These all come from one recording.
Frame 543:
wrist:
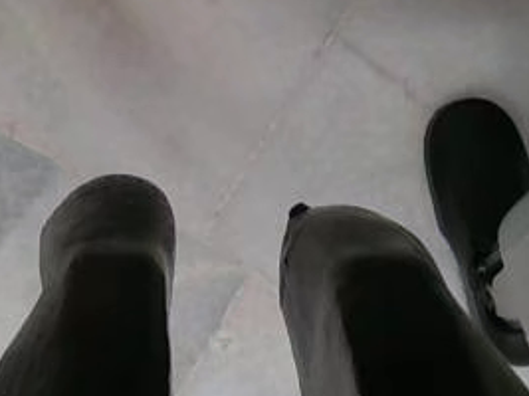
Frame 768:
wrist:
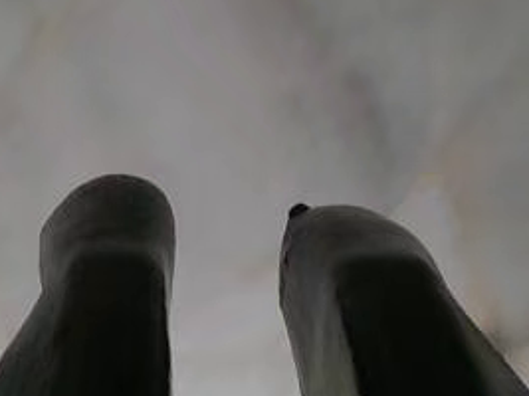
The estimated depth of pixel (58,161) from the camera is 68 centimeters.
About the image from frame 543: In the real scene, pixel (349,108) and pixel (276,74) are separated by 6 centimeters, point to point.
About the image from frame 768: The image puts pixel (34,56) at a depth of 67 centimeters.
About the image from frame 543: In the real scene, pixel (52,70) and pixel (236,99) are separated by 16 centimeters, point to point.
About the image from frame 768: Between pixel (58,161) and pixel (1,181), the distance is 6 centimeters.
